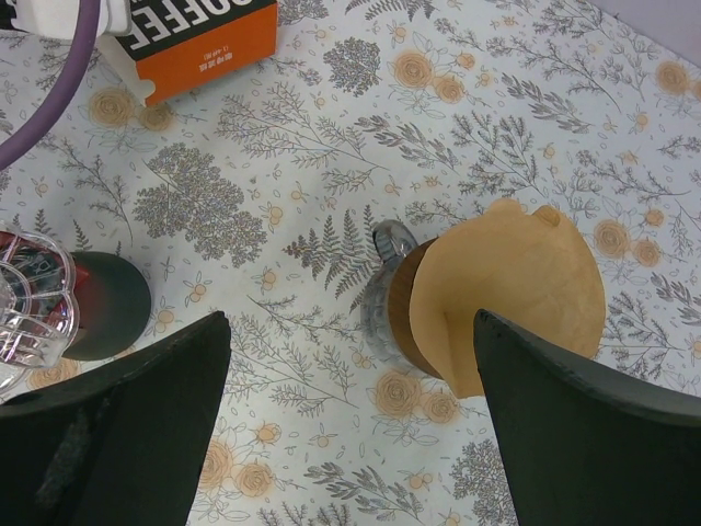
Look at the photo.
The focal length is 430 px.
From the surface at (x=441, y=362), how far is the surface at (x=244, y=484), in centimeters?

24.0 centimeters.

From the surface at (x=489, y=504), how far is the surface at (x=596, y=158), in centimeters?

35.5 centimeters.

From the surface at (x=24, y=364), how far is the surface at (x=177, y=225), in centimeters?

17.2 centimeters.

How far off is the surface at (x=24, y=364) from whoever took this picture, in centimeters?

23.8 centimeters.

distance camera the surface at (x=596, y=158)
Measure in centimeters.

44.1 centimeters.

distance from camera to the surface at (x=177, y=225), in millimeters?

381 millimeters.

